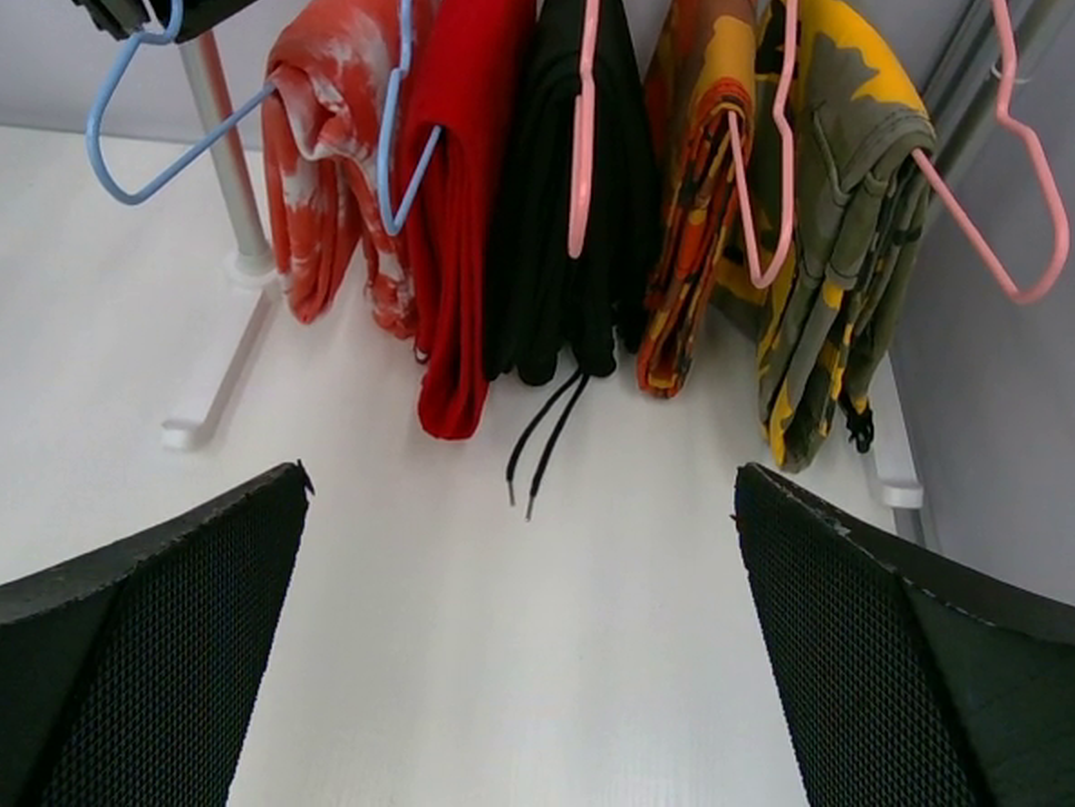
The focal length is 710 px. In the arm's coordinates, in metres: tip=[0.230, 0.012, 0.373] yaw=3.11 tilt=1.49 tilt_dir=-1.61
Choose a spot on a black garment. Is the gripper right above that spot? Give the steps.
Black garment: pixel (552, 300)
Going straight down, the gripper lands at: (509, 741)
Gap right in the image ≈ 0.024 m
Gap up in the image ≈ 0.247 m
Image right, in the arm's axes = (cos(yaw), sin(yaw)) = (cos(3.11), sin(3.11)) = (-1.000, 0.032)
Image up, in the arm's axes = (-sin(yaw), cos(yaw)) = (-0.032, -1.000)
Move = gap right × image right + gap up × image up = 0.024 × (-1.000, 0.032) + 0.247 × (-0.032, -1.000) = (-0.032, -0.246) m
Goal = tip + move = (0.230, 0.012) + (-0.032, -0.246) = (0.198, -0.234) m
Length of the move = √((-0.032)² + (-0.246)²) = 0.248 m
Lined up (within 0.02 m)? 0.248 ≥ 0.02, so no
